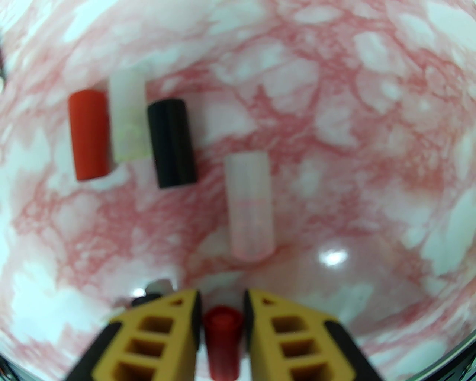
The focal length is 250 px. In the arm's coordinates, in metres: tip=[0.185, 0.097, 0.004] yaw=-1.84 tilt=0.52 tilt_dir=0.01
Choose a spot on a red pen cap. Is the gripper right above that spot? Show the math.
Red pen cap: at (223, 334)
Spot straight below the gripper: (230, 297)
Error right in the picture: about -0.001 m
Error up in the picture: about -0.013 m
Picture right, in the arm's axes = (cos(yaw), sin(yaw)) = (cos(-1.84), sin(-1.84)) = (-0.266, -0.964)
Picture up, in the arm's axes = (-sin(yaw), cos(yaw)) = (0.964, -0.266)
Move = error right * picture right + error up * picture up = -0.001 * (-0.266, -0.964) + (-0.013) * (0.964, -0.266) = (-0.012, 0.004) m
New position = tip + move = (0.185, 0.097) + (-0.012, 0.004) = (0.173, 0.101) m
Length of the move = sqrt((-0.012)^2 + 0.004^2) = 0.013 m
Lined up (within 0.02 m)? 0.013 < 0.02, so yes
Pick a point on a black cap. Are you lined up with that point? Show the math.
Black cap: at (171, 143)
Spot straight below the gripper: (230, 297)
Error right in the picture: about -0.018 m
Error up in the picture: about 0.061 m
Picture right, in the arm's axes = (cos(yaw), sin(yaw)) = (cos(-1.84), sin(-1.84)) = (-0.266, -0.964)
Picture up, in the arm's axes = (-sin(yaw), cos(yaw)) = (0.964, -0.266)
Move = error right * picture right + error up * picture up = -0.018 * (-0.266, -0.964) + 0.061 * (0.964, -0.266) = (0.064, 0.001) m
New position = tip + move = (0.185, 0.097) + (0.064, 0.001) = (0.249, 0.098) m
Length of the move = sqrt(0.064^2 + 0.001^2) = 0.064 m
Lined up (within 0.02 m)? 0.064 >= 0.02, so no
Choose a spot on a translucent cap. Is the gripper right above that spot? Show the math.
Translucent cap: at (249, 204)
Spot straight below the gripper: (230, 297)
Error right in the picture: about 0.008 m
Error up in the picture: about 0.041 m
Picture right, in the arm's axes = (cos(yaw), sin(yaw)) = (cos(-1.84), sin(-1.84)) = (-0.266, -0.964)
Picture up, in the arm's axes = (-sin(yaw), cos(yaw)) = (0.964, -0.266)
Move = error right * picture right + error up * picture up = 0.008 * (-0.266, -0.964) + 0.041 * (0.964, -0.266) = (0.037, -0.019) m
New position = tip + move = (0.185, 0.097) + (0.037, -0.019) = (0.222, 0.078) m
Length of the move = sqrt(0.037^2 + (-0.019)^2) = 0.042 m
Lined up (within 0.02 m)? 0.042 >= 0.02, so no
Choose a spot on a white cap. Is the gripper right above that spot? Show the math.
White cap: at (128, 115)
Spot straight below the gripper: (230, 297)
Error right in the picture: about -0.037 m
Error up in the picture: about 0.074 m
Picture right, in the arm's axes = (cos(yaw), sin(yaw)) = (cos(-1.84), sin(-1.84)) = (-0.266, -0.964)
Picture up, in the arm's axes = (-sin(yaw), cos(yaw)) = (0.964, -0.266)
Move = error right * picture right + error up * picture up = -0.037 * (-0.266, -0.964) + 0.074 * (0.964, -0.266) = (0.081, 0.016) m
New position = tip + move = (0.185, 0.097) + (0.081, 0.016) = (0.266, 0.113) m
Length of the move = sqrt(0.081^2 + 0.016^2) = 0.083 m
Lined up (within 0.02 m)? 0.083 >= 0.02, so no
